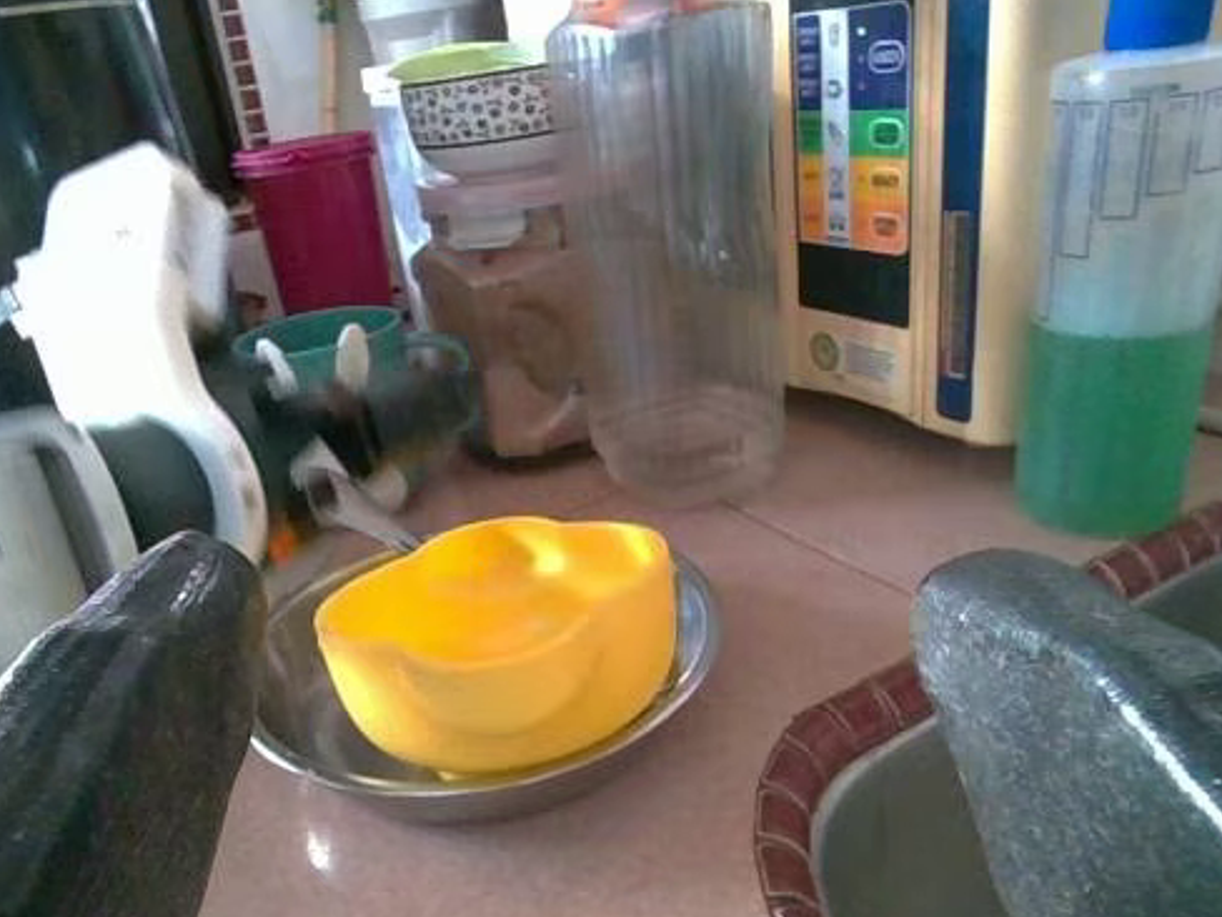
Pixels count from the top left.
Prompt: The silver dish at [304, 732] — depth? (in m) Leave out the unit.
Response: 0.346

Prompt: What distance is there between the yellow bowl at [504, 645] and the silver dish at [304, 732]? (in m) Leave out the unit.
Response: 0.090

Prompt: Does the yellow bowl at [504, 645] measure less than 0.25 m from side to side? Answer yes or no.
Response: Yes

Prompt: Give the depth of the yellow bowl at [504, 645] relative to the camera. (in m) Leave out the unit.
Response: 0.301

